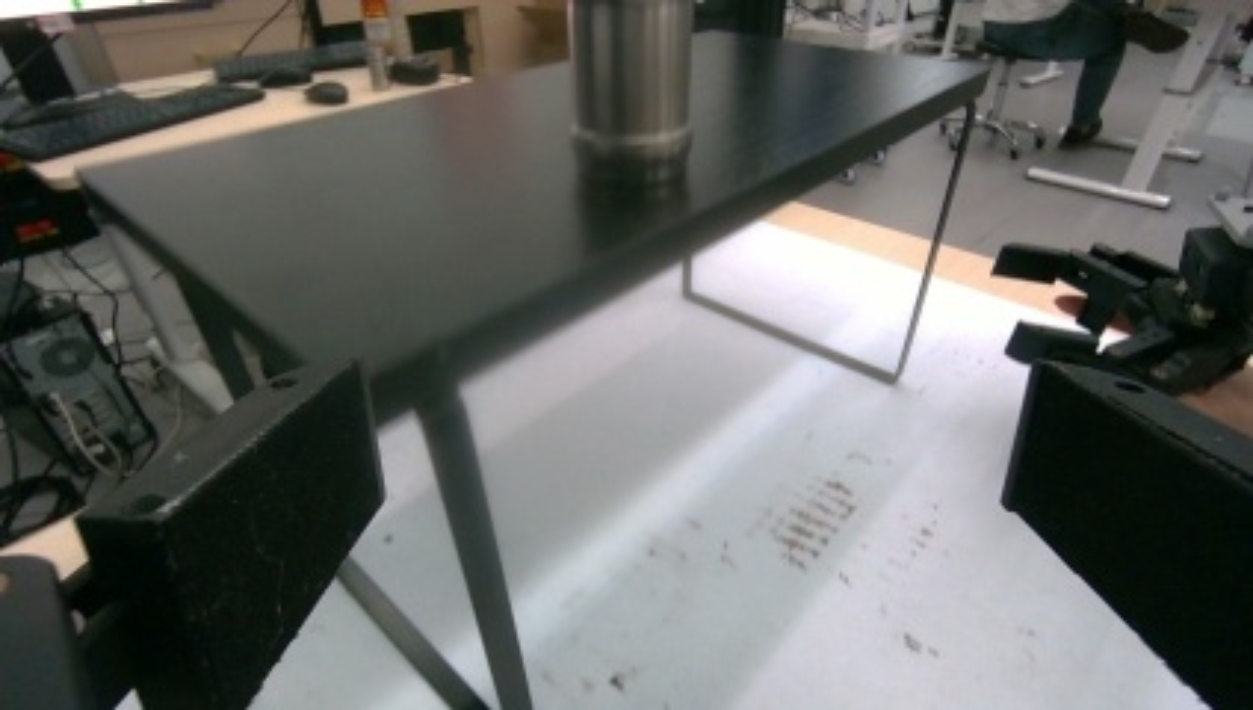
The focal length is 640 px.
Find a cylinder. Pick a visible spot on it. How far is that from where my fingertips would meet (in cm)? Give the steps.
Where the fingertips would meet: pixel (682, 399), depth: about 11.4 cm
Cylinder: pixel (627, 34), depth: about 18.8 cm
Forward = object depth - fingertip depth = 18.8 - 11.4 = 7.4 cm
Right of the fingertips: about -1.0 cm
Down from the fingertips: about -10.2 cm
Total distance = sqrt(forward^2 + right^2 + down^2) = sqrt(7.4^2 + (-1.0)^2 + (-10.2)^2) = 12.6 cm
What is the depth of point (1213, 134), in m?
3.068
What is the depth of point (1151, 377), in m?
0.327
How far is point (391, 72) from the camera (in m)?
1.377
